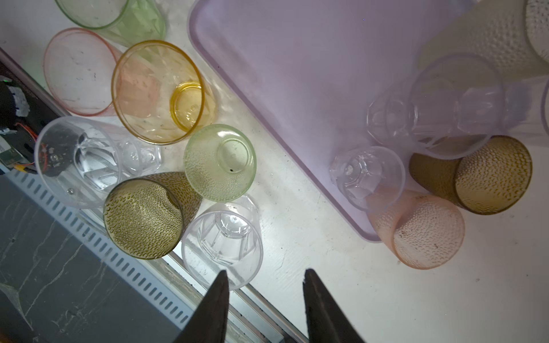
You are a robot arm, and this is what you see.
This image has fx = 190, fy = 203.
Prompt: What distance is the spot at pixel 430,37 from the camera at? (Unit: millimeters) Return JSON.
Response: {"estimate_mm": 239}

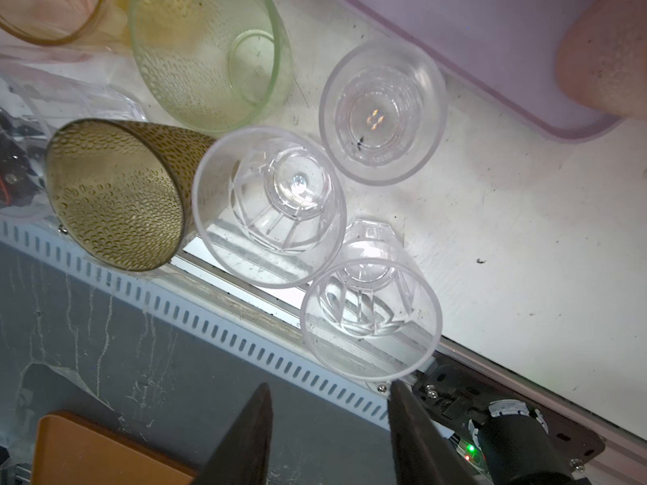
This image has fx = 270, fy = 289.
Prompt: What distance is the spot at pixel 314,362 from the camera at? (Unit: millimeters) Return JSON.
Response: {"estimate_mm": 293}

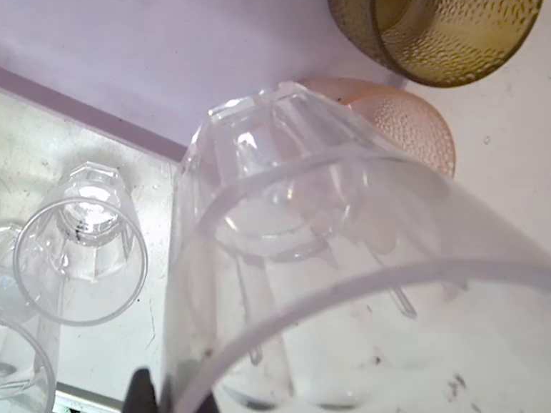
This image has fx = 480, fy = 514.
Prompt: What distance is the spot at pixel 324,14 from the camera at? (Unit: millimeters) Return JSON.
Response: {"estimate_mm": 275}

